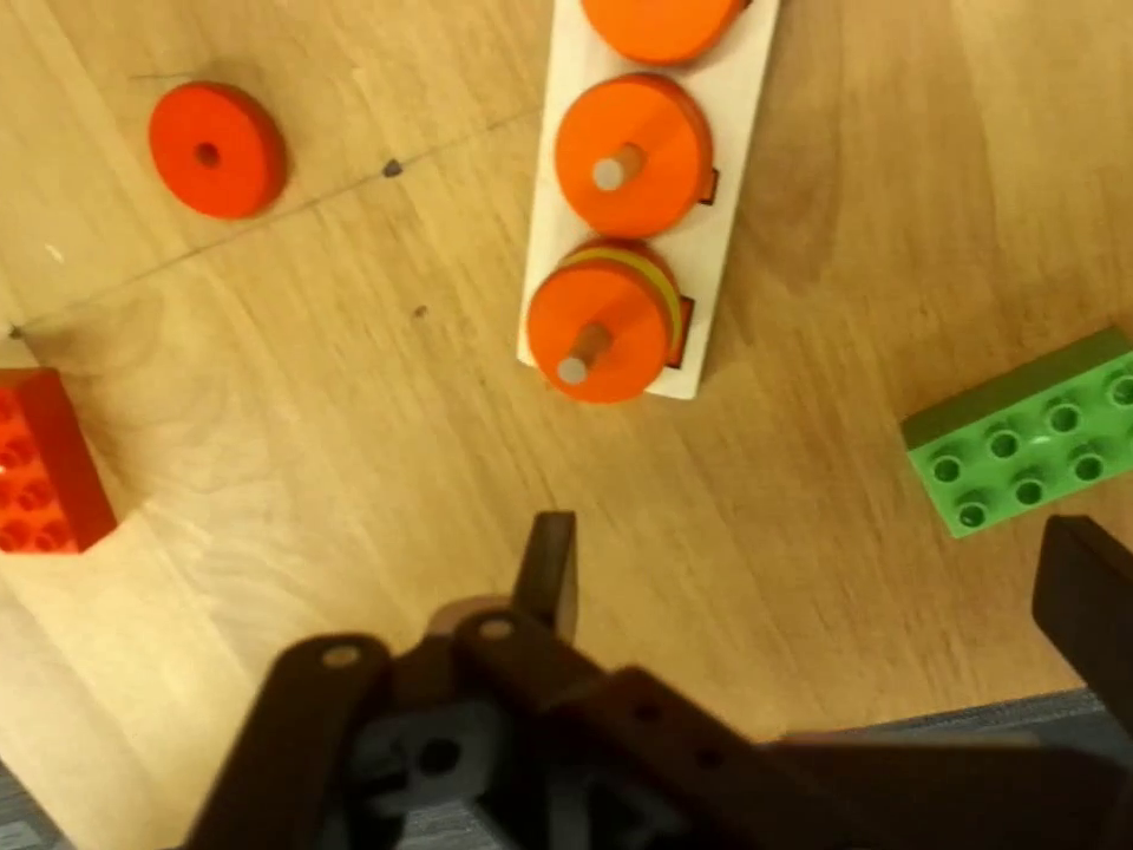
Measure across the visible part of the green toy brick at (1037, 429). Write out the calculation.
Actual size: about 3.6 cm
Endpoints: (1013, 371), (1065, 495)
Size in pixels = sqrt((1065 - 1013)^2 + (495 - 371)^2) = 134 px
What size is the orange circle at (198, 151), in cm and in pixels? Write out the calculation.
Actual size: about 3.7 cm
Endpoints: (151, 151), (285, 151)
Size in pixels = 285 - 151 = 134 px
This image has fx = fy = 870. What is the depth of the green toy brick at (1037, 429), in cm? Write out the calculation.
Depth = focal length * actual size / size in pixels = 870 * 3.6 / 134 = 23.4 cm
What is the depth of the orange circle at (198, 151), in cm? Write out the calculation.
Depth = focal length * actual size / size in pixels = 870 * 3.7 / 134 = 24.0 cm
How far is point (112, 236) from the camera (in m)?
0.269
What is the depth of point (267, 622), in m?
0.327
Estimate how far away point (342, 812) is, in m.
0.089
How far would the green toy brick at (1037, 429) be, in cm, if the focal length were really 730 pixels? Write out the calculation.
Depth = focal length * actual size / size in pixels = 730 * 3.6 / 134 = 19.6 cm
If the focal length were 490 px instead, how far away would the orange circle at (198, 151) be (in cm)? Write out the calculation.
Depth = focal length * actual size / size in pixels = 490 * 3.7 / 134 = 13.5 cm
